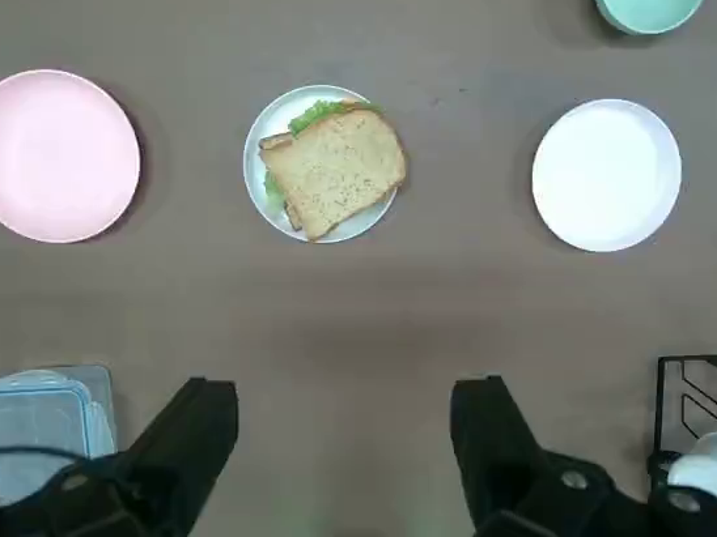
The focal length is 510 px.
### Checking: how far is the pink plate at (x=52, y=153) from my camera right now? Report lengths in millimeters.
~598 mm.

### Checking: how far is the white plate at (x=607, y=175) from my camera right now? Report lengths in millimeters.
~621 mm.

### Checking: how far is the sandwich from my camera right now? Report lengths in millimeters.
~551 mm.

